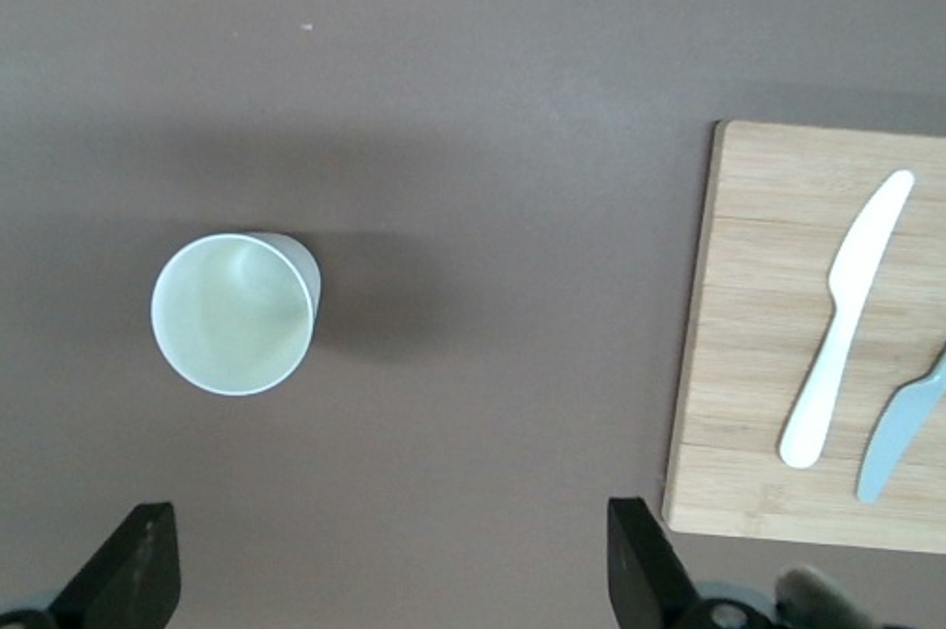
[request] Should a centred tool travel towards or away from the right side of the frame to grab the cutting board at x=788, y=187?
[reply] towards
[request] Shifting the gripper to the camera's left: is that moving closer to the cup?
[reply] yes
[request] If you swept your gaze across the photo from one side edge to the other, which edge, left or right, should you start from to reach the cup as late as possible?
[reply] right
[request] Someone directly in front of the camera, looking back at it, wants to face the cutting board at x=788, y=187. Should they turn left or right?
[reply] left
